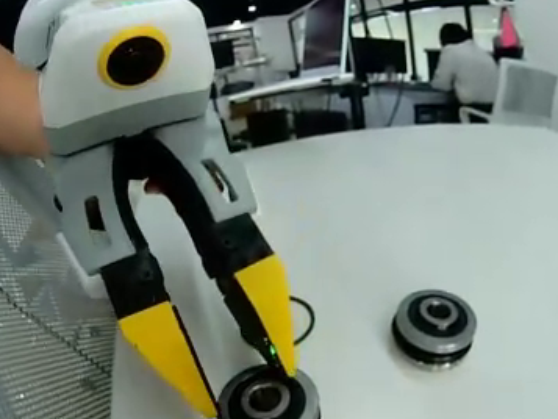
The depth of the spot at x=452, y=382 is 12.4 centimeters.
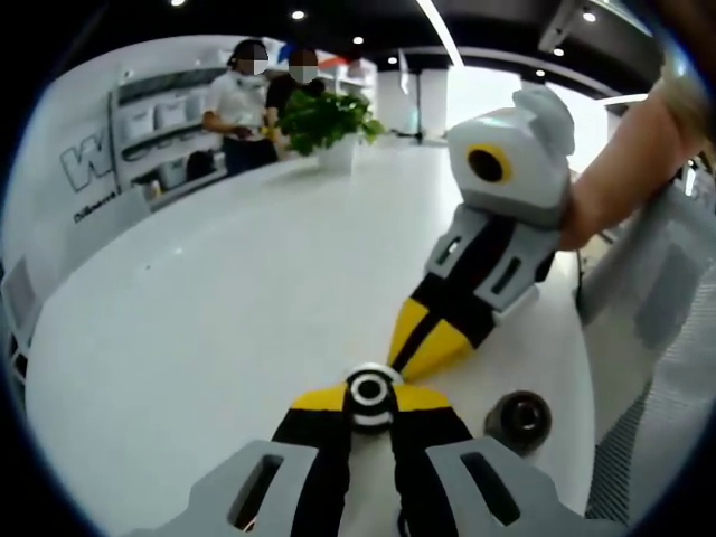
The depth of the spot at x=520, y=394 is 10.6 centimeters.
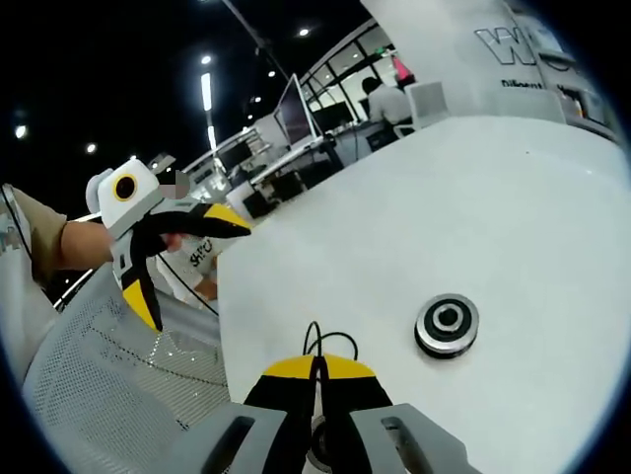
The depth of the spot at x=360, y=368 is 8.4 centimeters.
